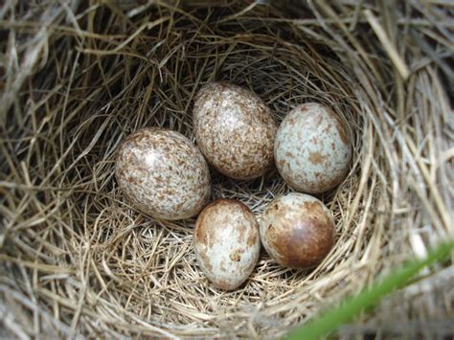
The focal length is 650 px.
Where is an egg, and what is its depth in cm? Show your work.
Location: (234, 130)
Endpoints: (209, 83), (260, 175)
Size in pixels = sqrt((260 - 209)^2 + (175 - 83)^2) = 105 px
Physical size ≈ 2.1 cm
Distance from the camera = focal length * physical size / size in pixels = 650 * 2.1 / 105 = 13.0 cm
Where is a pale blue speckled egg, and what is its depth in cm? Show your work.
Location: (312, 148)
Endpoints: (309, 102), (315, 192)
Size in pixels = sqrt((315 - 309)^2 + (192 - 102)^2) = 90 px
Physical size ≈ 1.8 cm
Distance from the camera = focal length * physical size / size in pixels = 650 * 1.8 / 90 = 13.0 cm
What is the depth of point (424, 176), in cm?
11.0
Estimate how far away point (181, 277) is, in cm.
13.8
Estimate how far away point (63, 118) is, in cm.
12.4
